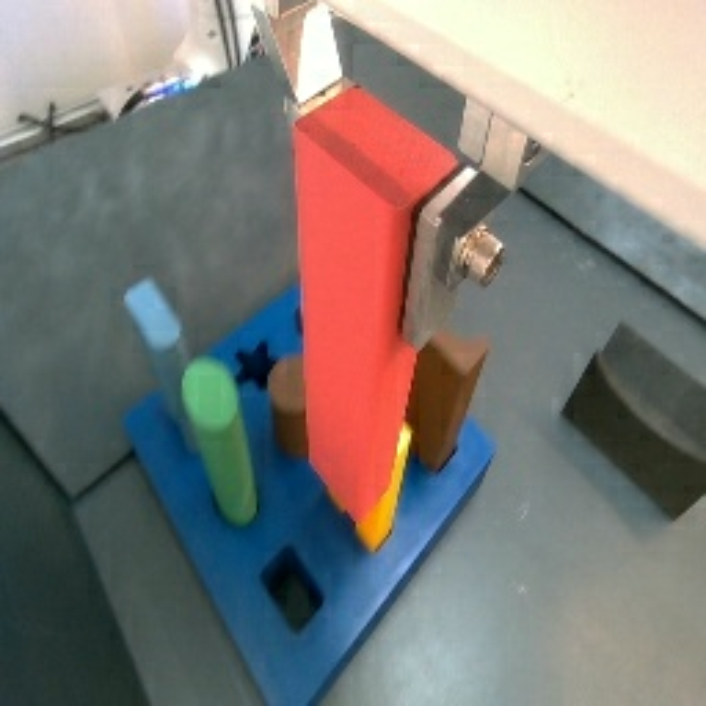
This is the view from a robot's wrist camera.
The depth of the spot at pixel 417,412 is 332 mm.
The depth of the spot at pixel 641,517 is 397 mm.
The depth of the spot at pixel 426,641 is 338 mm.
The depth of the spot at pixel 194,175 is 422 mm.
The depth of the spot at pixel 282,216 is 474 mm.
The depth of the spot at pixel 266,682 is 274 mm.
